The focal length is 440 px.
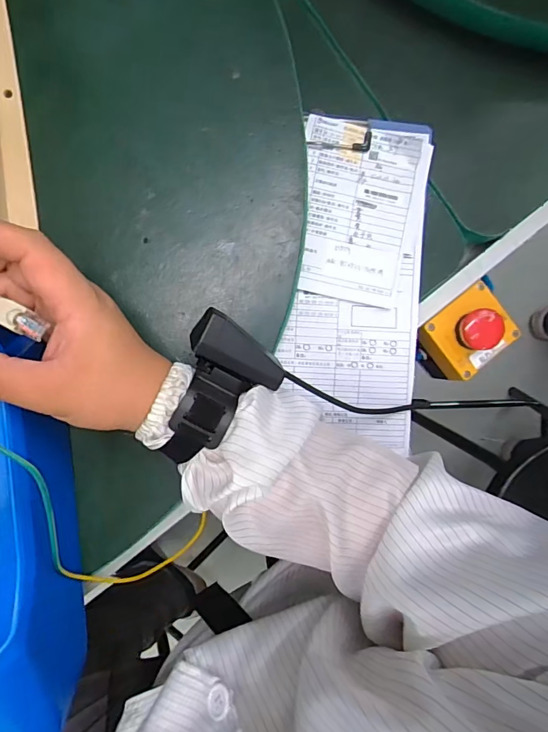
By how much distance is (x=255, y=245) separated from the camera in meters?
0.34

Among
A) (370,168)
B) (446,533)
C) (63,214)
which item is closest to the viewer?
(446,533)

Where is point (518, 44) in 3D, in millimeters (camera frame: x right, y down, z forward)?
(215, -283, 388)

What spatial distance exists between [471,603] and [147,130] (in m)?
0.38

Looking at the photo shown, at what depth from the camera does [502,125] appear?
1.365 ft

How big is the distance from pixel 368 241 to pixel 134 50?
0.769 ft

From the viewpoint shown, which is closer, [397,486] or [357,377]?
[397,486]

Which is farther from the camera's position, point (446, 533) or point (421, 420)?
point (421, 420)

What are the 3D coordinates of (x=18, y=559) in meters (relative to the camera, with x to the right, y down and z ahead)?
(-0.157, 0.119, 0.271)

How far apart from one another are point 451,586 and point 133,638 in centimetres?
61.1

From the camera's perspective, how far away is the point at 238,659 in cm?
31.1

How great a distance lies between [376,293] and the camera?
39.3 centimetres

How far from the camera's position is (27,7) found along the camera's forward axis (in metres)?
0.32

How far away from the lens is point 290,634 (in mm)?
323

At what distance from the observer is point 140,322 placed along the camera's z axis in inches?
13.25

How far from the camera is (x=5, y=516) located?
271 mm

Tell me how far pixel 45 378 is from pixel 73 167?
18.3 centimetres

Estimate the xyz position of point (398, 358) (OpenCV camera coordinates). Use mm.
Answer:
(114, -7, 403)

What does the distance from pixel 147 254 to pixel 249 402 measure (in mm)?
144

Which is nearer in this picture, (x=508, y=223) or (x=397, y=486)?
(x=397, y=486)

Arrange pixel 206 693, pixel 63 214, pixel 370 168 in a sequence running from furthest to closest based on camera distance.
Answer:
pixel 370 168 → pixel 63 214 → pixel 206 693

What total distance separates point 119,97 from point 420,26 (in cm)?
29.7

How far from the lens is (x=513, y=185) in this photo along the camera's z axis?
41.5 centimetres
